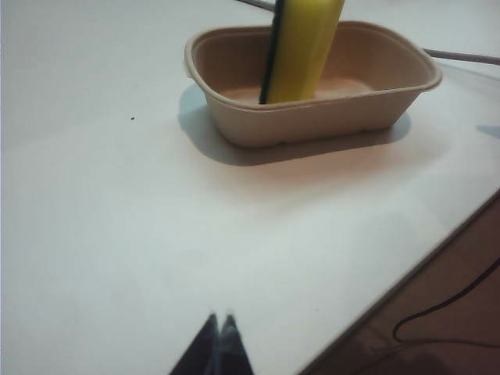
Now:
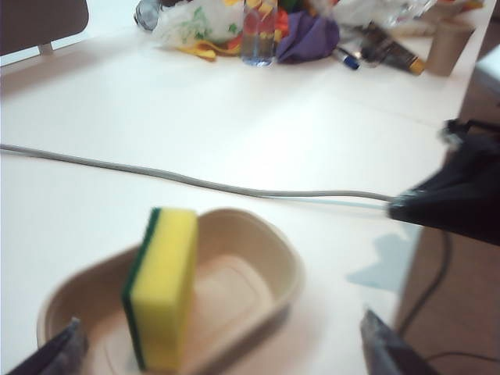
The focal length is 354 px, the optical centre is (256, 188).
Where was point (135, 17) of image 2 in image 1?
out of view
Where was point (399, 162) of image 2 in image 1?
out of view
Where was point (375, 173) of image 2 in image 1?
out of view
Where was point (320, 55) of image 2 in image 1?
out of view
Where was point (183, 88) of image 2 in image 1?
out of view
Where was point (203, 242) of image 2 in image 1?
[333, 55]
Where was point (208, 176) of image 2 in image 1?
hidden
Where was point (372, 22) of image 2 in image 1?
out of view
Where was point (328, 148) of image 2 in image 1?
[479, 35]
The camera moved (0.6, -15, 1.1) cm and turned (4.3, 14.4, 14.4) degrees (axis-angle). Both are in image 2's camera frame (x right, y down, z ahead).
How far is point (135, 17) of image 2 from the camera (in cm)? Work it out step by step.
Same point in image 1: out of view, so can't triangulate
Depth ≈ 78.0 cm
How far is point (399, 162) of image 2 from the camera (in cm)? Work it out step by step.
Same point in image 1: out of view, so can't triangulate
Depth ≈ 49.3 cm
